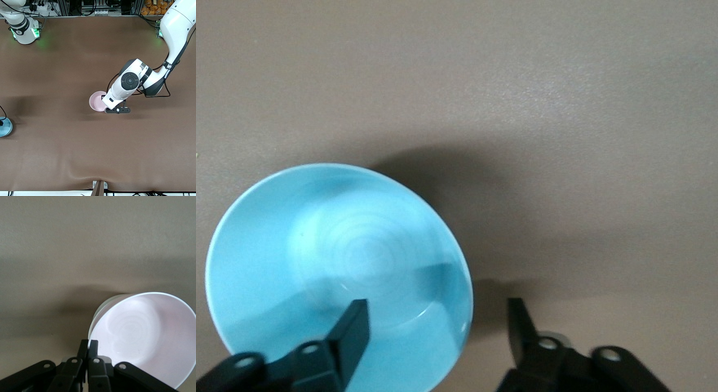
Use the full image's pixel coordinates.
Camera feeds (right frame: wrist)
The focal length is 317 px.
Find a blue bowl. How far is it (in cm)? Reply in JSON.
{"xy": [334, 253], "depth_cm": 18.5}
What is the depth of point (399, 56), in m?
0.163
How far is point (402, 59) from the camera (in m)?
0.163
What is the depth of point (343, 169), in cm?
14.7
